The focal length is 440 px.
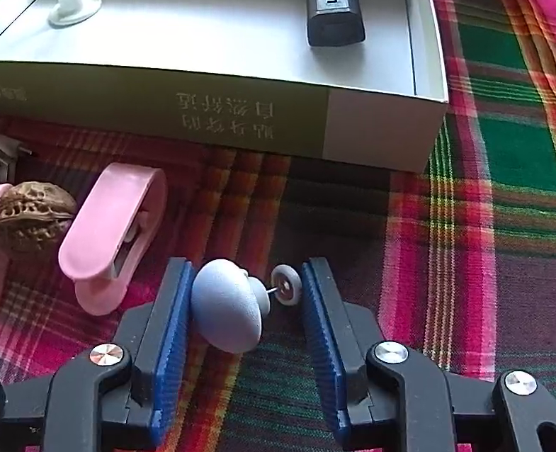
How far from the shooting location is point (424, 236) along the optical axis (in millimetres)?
140

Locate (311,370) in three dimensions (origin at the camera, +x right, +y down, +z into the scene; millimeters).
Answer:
(10, 41, 119)

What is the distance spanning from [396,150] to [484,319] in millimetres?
63

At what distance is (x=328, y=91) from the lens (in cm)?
12.6

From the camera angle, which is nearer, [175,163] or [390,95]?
[390,95]

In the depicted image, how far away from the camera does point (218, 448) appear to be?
10.8cm

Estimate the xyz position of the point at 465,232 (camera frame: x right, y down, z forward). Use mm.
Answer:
(64, 4, 140)

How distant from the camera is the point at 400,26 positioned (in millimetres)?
196

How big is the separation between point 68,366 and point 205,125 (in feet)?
0.32

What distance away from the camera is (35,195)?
0.406 feet

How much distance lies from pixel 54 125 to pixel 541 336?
20.4 centimetres

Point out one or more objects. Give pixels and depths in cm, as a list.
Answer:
- pin (229, 314): 10.6 cm
- green box lid (176, 110): 14.6 cm

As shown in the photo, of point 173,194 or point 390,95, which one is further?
point 173,194

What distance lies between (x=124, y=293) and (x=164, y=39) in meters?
0.13

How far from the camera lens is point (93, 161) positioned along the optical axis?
0.517 ft

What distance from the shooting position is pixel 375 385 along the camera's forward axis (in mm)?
81

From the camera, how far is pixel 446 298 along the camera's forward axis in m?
0.13
